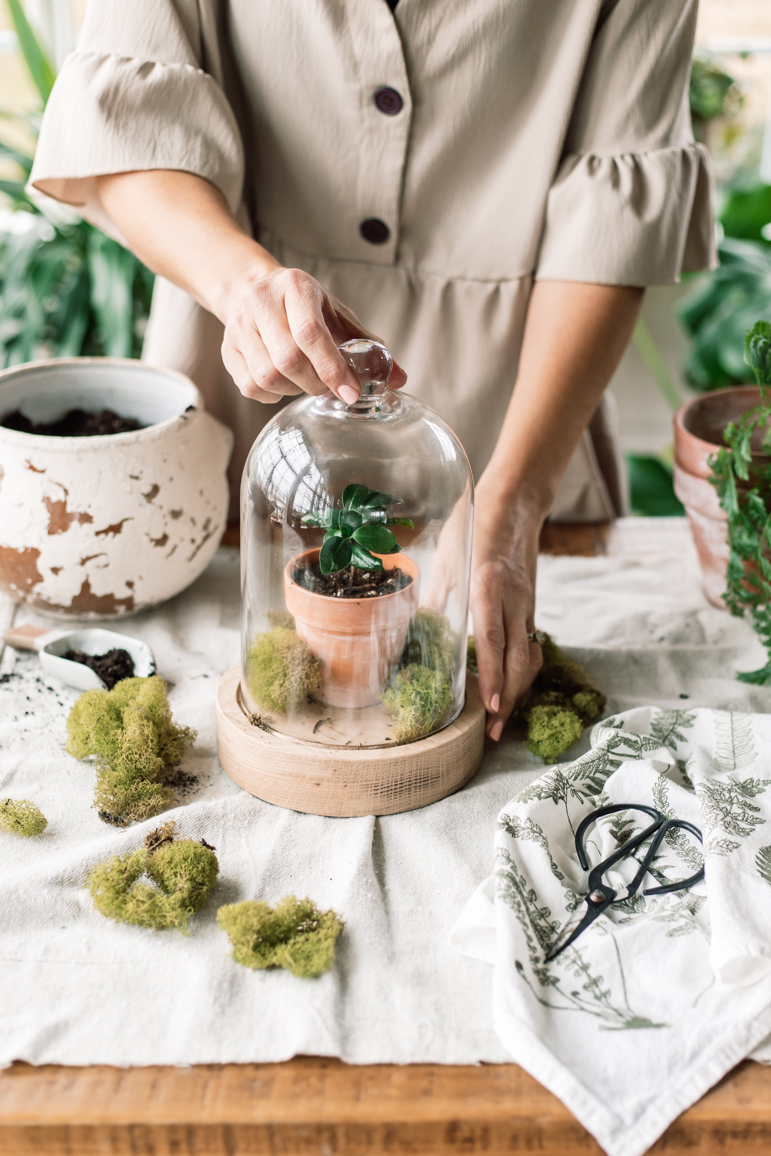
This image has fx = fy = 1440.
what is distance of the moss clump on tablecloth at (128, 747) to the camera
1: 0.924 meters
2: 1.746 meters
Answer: 1
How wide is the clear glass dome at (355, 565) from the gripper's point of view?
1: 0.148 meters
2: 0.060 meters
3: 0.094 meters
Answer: 1
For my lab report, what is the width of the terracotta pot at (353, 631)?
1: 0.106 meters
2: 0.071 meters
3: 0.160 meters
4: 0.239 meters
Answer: 2
